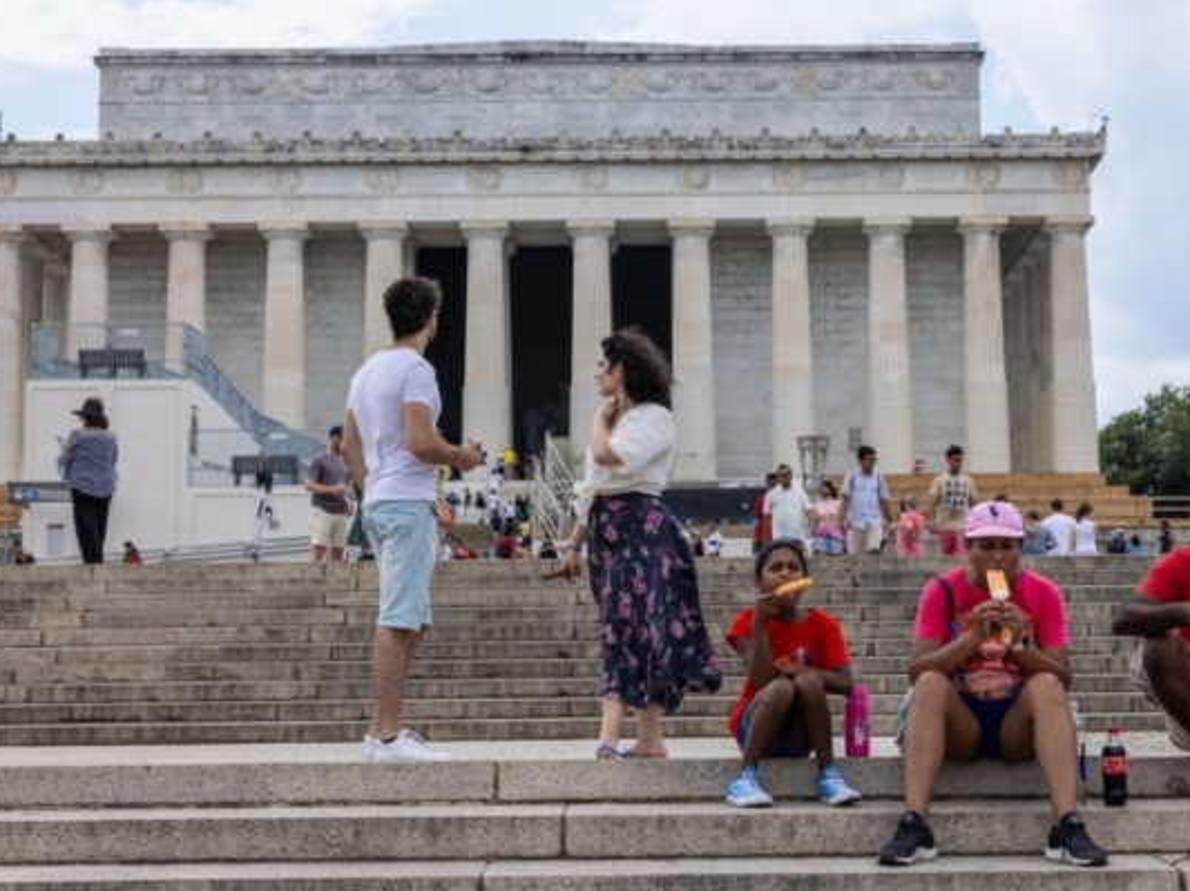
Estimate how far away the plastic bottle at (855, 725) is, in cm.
902.3
